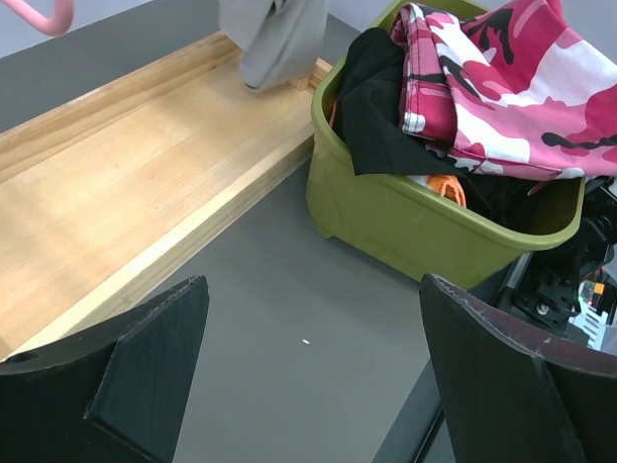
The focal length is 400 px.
Prompt: Point to an olive-green plastic tub, then give the depth in millimeters. (Use "N/A" if it's out of view.)
Response: x=406, y=223, 380 mm

